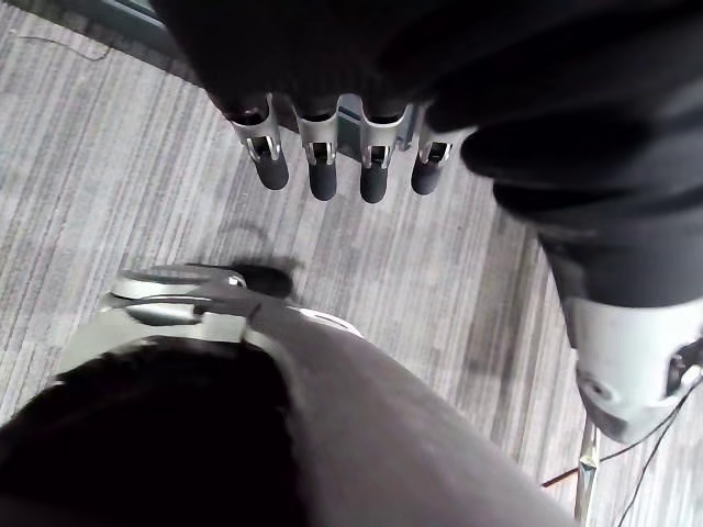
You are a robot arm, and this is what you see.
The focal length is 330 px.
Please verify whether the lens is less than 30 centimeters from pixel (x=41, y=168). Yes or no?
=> No
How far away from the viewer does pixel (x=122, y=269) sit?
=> About 49.3 centimeters
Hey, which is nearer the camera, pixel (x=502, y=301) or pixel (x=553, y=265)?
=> Pixel (x=553, y=265)
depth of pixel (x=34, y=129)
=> About 45.1 centimeters
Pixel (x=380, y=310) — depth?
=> About 65.4 centimeters
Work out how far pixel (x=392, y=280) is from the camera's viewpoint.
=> About 66.7 centimeters
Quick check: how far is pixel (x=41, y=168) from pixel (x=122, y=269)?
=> About 16.8 centimeters
